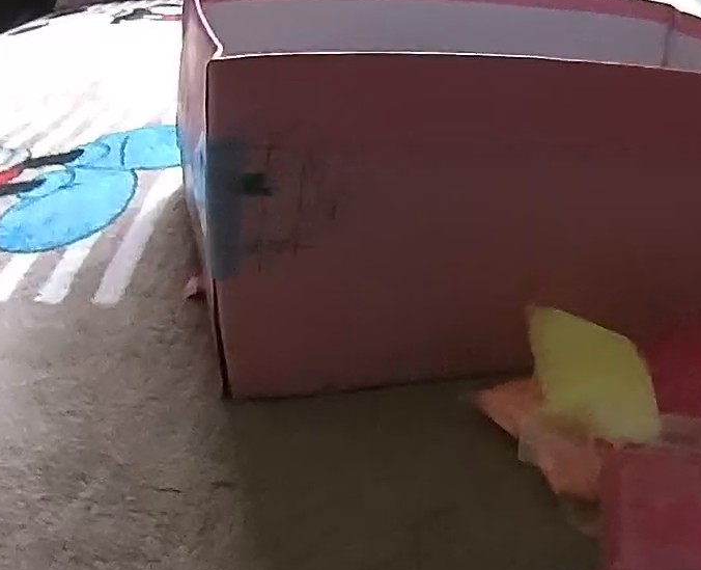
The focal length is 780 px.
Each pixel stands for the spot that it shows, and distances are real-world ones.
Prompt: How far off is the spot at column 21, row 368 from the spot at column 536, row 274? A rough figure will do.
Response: 17 centimetres

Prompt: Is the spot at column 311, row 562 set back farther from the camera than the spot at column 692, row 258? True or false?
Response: False

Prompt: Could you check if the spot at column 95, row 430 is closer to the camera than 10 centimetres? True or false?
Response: False

